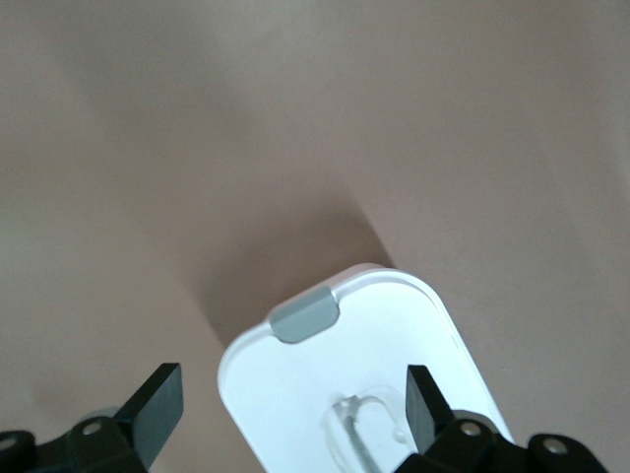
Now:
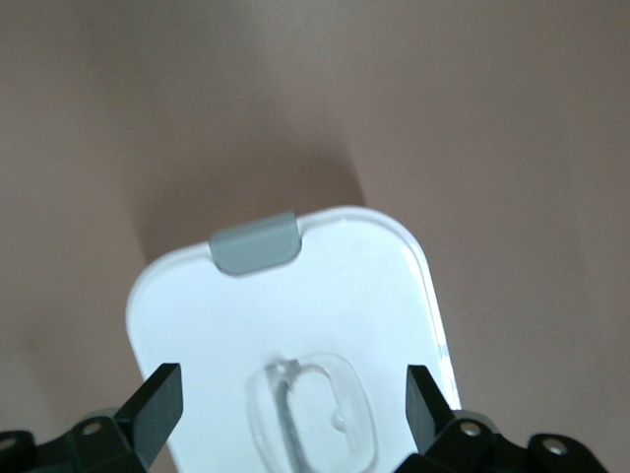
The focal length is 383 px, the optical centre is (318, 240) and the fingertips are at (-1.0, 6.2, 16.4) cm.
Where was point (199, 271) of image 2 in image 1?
[266, 345]
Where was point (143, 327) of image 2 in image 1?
[233, 396]
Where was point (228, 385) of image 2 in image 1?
[307, 426]
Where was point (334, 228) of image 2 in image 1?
[361, 291]
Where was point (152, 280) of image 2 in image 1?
[232, 359]
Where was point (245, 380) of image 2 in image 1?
[319, 419]
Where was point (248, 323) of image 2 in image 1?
[312, 376]
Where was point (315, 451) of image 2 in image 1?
[385, 462]
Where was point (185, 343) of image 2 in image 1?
[268, 401]
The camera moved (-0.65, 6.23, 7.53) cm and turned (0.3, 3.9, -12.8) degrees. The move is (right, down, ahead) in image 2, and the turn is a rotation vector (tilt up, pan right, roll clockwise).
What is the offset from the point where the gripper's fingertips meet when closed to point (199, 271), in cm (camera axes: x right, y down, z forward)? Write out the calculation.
In image 1: (266, 345)
Lens distortion: small
With the camera's turn undone = (266, 345) rotated by (-0.3, -3.9, 12.8) degrees = (217, 331)
Parallax in y = 331 − 271 = 60 px
Pixels from centre = 331 − 240 = 91 px
Depth = (focal length × move down − pixels from centre × move ahead) ÷ parallax = (383 × 6.23 − 91 × 7.53) ÷ 60 = (2386.09 − 685.23) ÷ 60 = 1700.86 ÷ 60 = 28.3 cm
Right of the camera = (x − centre x) × depth ÷ focal length = (199 − 318) × 28.3 ÷ 383 = -8.8 cm
Down from the camera = (y − centre y) × depth ÷ focal length = (271 − 240) × 28.3 ÷ 383 = 2.3 cm
Offset = (right, down, depth) − fingertips = (-8.8, 2.3, 28.3) − (-1.0, 6.2, 16.4) = (-7.8, -3.9, 11.9) cm
Between the fingers? no
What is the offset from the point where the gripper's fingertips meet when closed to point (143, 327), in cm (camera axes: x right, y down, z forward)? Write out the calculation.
In image 1: (233, 396)
Lens distortion: small
With the camera's turn undone = (233, 396) rotated by (-0.3, -3.9, 12.8) degrees = (171, 375)
Parallax in y = 375 − 327 = 48 px
Pixels from centre = 375 − 240 = 135 px
Depth = (focal length × move down − pixels from centre × move ahead) ÷ parallax = (383 × 6.23 − 135 × 7.53) ÷ 48 = (2386.09 − 1016.55) ÷ 48 = 1369.54 ÷ 48 = 28.5 cm
Right of the camera = (x − centre x) × depth ÷ focal length = (143 − 318) × 28.5 ÷ 383 = -13.0 cm
Down from the camera = (y − centre y) × depth ÷ focal length = (327 − 240) × 28.5 ÷ 383 = 6.5 cm
Offset = (right, down, depth) − fingertips = (-13.0, 6.5, 28.5) − (-1.0, 6.2, 16.4) = (-12.0, 0.3, 12.1) cm
Between the fingers? no
